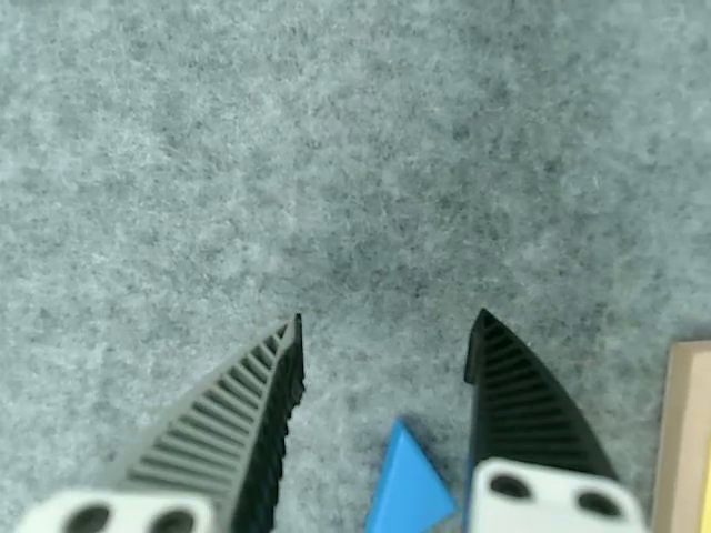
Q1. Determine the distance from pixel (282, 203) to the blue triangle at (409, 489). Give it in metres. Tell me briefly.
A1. I'd say 0.087 m.

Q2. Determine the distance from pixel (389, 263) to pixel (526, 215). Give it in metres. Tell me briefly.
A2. I'd say 0.041 m.

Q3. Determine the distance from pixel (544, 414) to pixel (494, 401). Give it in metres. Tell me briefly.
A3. I'd say 0.009 m.

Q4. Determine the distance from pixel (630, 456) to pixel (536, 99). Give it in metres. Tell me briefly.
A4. I'd say 0.112 m.

